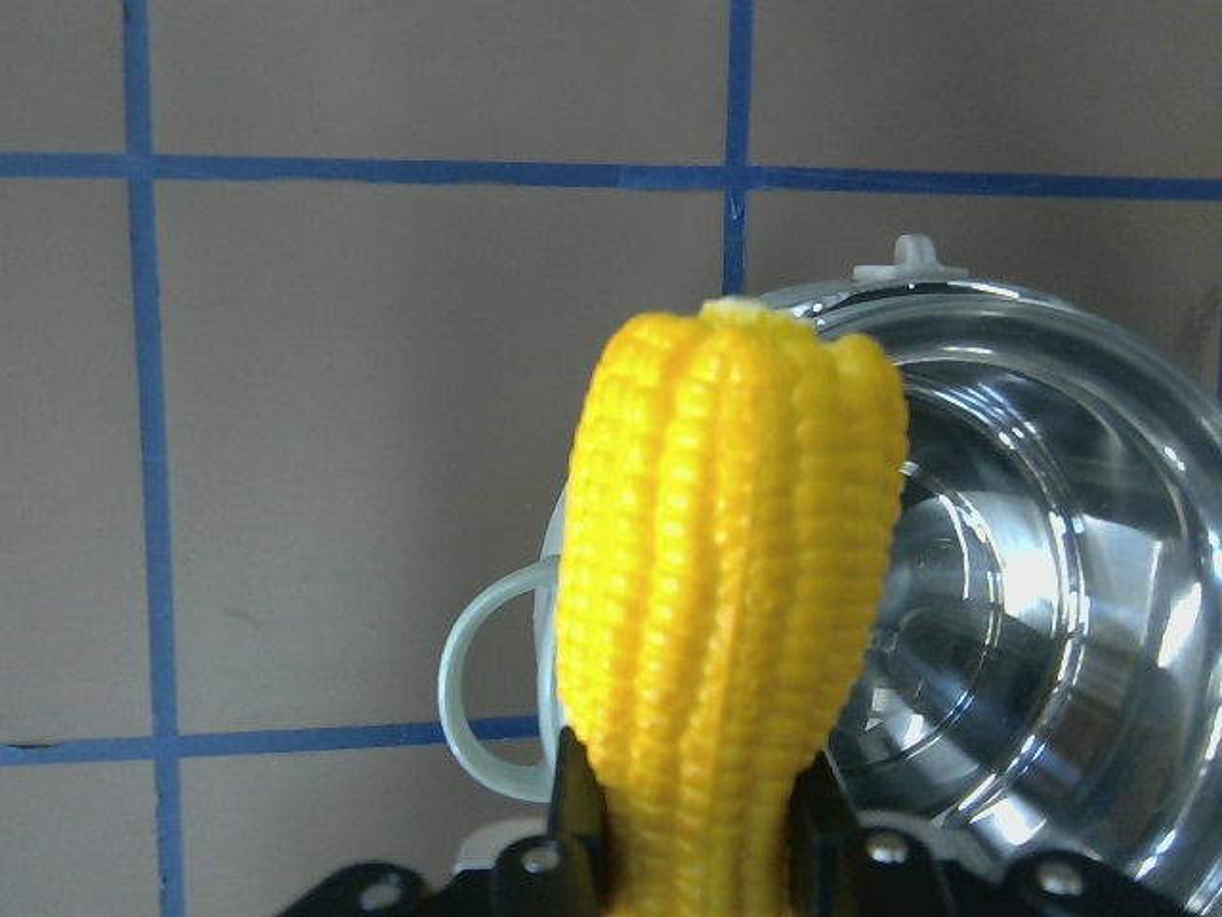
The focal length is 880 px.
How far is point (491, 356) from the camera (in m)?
0.37
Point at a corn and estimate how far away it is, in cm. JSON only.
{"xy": [739, 444], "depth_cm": 12.3}
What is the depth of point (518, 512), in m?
0.38
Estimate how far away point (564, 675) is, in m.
0.14
